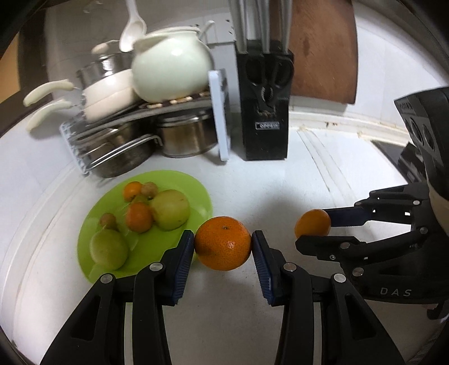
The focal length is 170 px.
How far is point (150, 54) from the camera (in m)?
0.18
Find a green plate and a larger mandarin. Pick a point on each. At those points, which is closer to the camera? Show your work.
Green plate: pixel (196, 185), depth ≈ 25.6 cm
Larger mandarin: pixel (222, 243), depth ≈ 10.6 cm
Comparison: 10.6 < 25.6
Closer to the camera: larger mandarin
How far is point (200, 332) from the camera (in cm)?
12.3
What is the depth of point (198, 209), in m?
0.22
